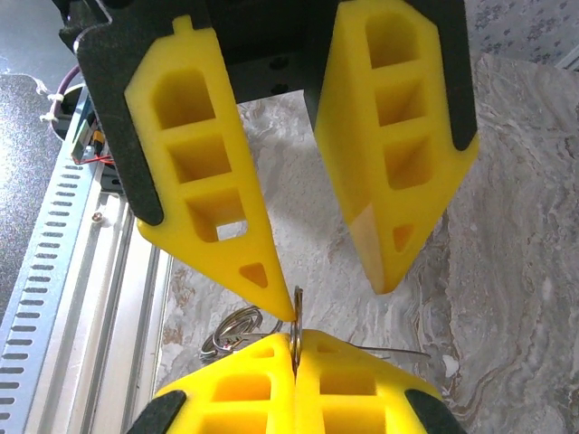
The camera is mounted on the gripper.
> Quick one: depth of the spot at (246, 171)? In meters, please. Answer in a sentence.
The spot at (246, 171) is at a depth of 0.071 m.
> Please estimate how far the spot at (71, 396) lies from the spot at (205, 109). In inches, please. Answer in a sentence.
The spot at (71, 396) and the spot at (205, 109) sit about 12.3 in from each other.
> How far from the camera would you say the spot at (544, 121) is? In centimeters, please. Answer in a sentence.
The distance from the camera to the spot at (544, 121) is 58.2 cm.
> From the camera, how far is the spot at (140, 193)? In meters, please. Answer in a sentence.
The z-distance from the camera to the spot at (140, 193) is 0.070 m.
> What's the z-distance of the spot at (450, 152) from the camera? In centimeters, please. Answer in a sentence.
The camera sees the spot at (450, 152) at a depth of 7.6 cm.
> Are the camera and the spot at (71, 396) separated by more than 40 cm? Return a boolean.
False
